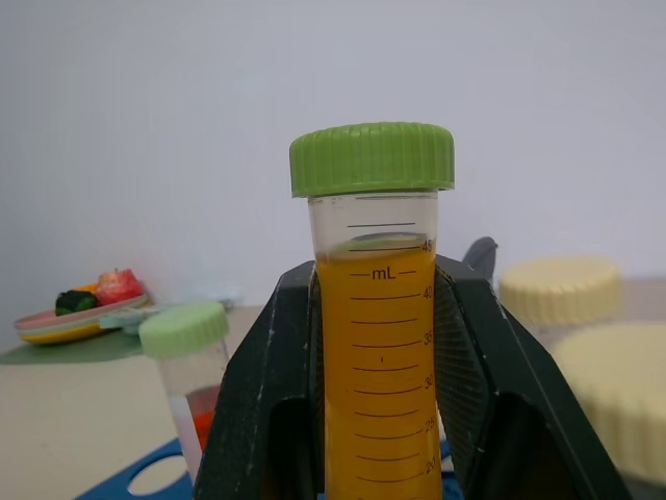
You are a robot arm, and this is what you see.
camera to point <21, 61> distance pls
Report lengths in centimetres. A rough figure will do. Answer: Its depth is about 79 cm.
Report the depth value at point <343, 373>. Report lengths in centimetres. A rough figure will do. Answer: About 8 cm from the camera.
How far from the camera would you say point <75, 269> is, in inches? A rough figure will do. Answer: Maybe 32 in.
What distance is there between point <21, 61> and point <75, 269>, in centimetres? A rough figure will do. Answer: I get 41 cm.
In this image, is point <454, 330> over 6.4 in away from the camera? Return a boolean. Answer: False
